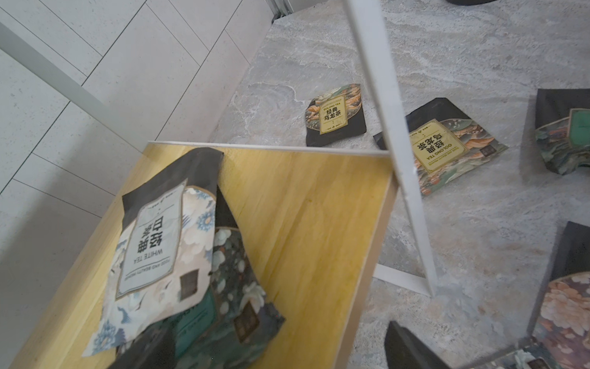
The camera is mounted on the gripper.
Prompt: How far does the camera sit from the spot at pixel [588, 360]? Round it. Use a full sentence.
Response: The camera is separated from the spot at pixel [588, 360] by 15 centimeters.

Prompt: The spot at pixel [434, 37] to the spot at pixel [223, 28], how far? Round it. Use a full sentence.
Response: Measured in 3D, the distance from the spot at pixel [434, 37] to the spot at pixel [223, 28] is 38 centimeters.

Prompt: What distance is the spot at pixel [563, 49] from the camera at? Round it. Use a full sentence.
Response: The estimated depth of the spot at pixel [563, 49] from the camera is 25 centimeters.

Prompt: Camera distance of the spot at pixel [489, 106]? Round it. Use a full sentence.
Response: From the lens, the spot at pixel [489, 106] is about 26 centimeters away.

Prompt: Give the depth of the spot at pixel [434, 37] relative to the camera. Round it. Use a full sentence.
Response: The depth of the spot at pixel [434, 37] is 33 centimeters.

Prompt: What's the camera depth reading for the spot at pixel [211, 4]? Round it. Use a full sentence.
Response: By my estimate, the spot at pixel [211, 4] is 48 centimeters from the camera.

